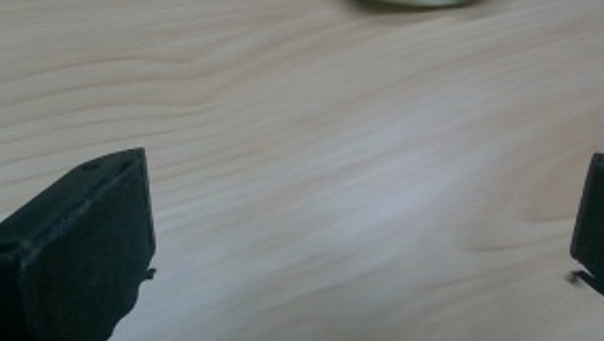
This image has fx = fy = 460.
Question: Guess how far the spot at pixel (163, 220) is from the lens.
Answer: ~14.6 cm

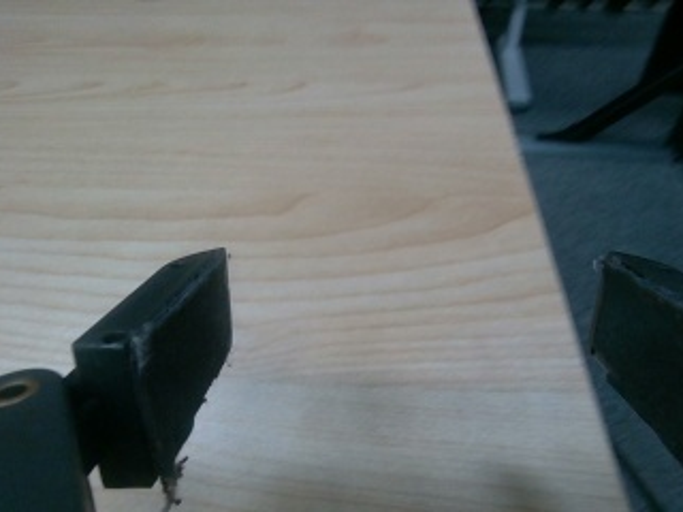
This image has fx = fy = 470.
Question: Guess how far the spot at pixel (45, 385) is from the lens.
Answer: ~6.2 cm

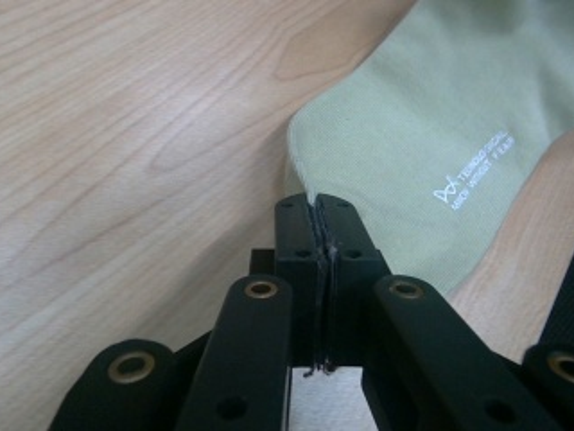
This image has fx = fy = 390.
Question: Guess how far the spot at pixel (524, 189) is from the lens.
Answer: ~15.8 cm

